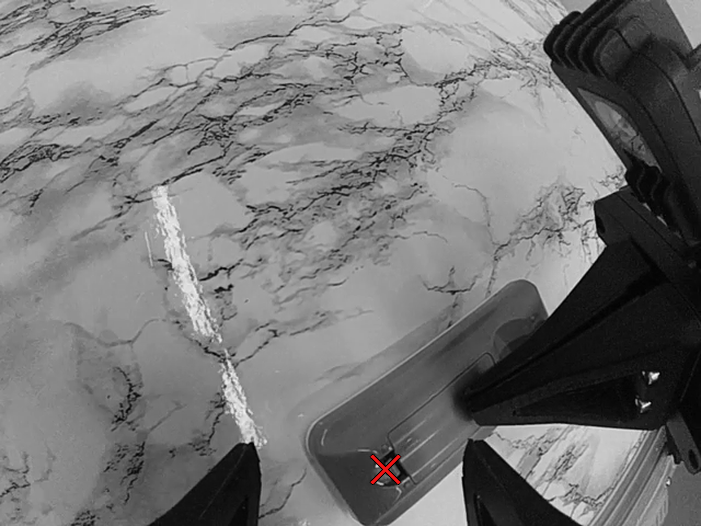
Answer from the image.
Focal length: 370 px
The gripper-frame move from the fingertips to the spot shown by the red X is 0.01 m to the right, 0.02 m down and 0.01 m forward.
